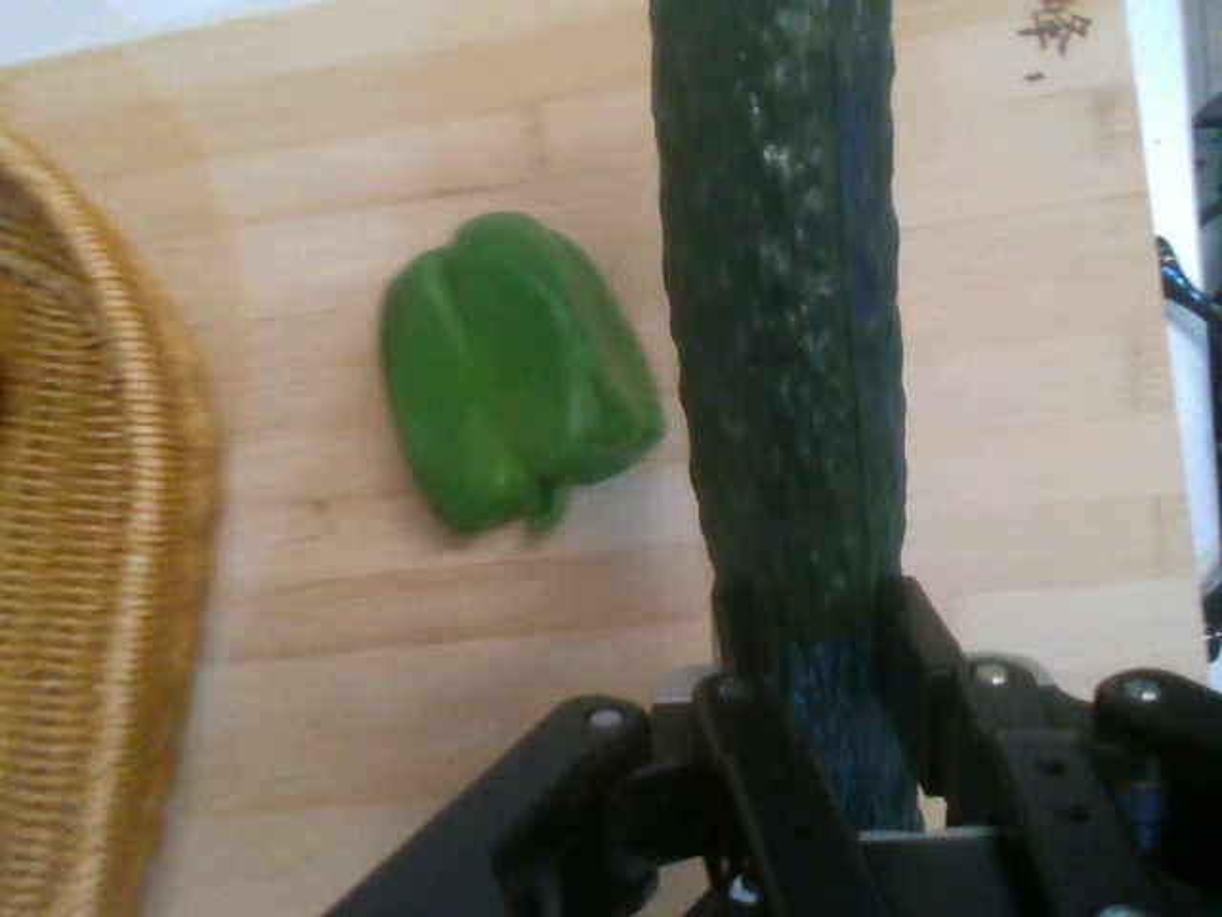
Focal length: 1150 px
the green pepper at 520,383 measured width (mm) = 72
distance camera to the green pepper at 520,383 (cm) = 29.8
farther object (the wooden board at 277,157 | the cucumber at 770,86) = wooden board
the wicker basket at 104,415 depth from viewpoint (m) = 0.380
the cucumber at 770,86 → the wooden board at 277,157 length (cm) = 26.3
